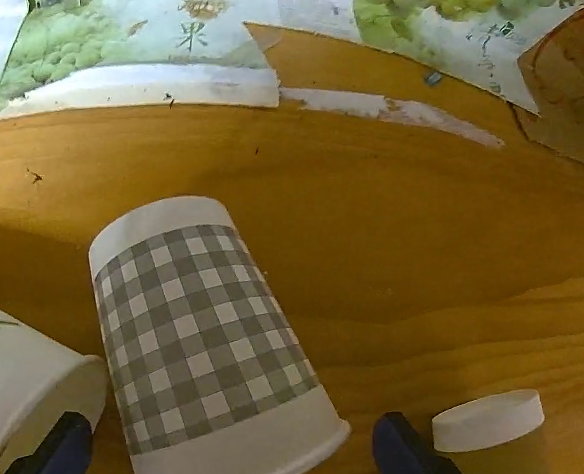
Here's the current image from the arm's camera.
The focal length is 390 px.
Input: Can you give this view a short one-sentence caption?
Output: A checked paper cup lies on a wooden surface near torn, printed paper.
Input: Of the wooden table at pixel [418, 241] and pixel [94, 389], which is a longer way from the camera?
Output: The wooden table at pixel [418, 241].
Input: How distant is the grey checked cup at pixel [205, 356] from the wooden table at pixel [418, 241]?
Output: Around 13.3 centimeters.
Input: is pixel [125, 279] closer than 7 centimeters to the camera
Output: Nope.
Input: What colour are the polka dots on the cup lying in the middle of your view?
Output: It has checks, not polka dots.
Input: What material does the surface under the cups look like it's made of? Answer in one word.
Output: Wood
